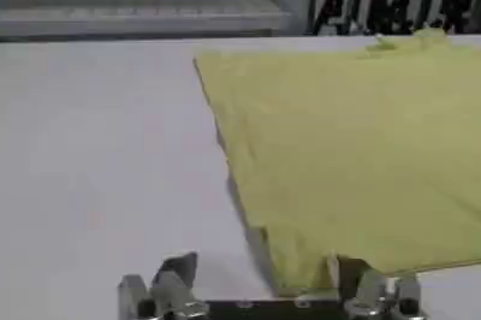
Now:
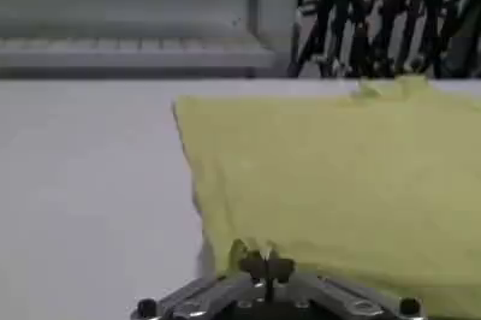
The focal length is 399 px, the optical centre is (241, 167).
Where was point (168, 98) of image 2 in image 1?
[190, 54]
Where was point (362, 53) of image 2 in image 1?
[381, 15]
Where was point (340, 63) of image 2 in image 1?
[358, 24]
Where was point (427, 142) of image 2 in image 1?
[445, 90]
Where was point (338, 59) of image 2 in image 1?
[356, 21]
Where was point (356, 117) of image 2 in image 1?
[375, 68]
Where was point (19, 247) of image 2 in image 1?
[68, 177]
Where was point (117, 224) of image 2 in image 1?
[152, 159]
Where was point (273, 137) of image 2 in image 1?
[294, 87]
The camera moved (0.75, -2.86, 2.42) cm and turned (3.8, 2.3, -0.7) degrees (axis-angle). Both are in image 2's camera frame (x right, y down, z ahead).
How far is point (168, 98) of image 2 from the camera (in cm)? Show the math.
Match in image 1: (190, 54)
Lens distortion: small
Corrected for the turn = (190, 54) rotated by (-3.8, -2.3, 0.7) degrees = (176, 81)
Shift in y = 81 - 98 = -17 px
Pixels from centre = 81 - 167 = -86 px
Depth = (focal length · move down - pixels from centre · move ahead) / shift = (399 · (-2.86) - (-86) · 2.42) / (-17) = (-1141.14 - (-208.12)) / (-17) = -933.02 / (-17) = 54.9 cm
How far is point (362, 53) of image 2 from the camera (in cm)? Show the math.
Match in image 1: (381, 15)
Lens distortion: small
Corrected for the turn = (381, 15) rotated by (-3.8, -2.3, 0.7) degrees = (362, 48)
Shift in y = 48 - 53 = -5 px, too small to triangulate
Depth by eye ≈ 112.9 cm
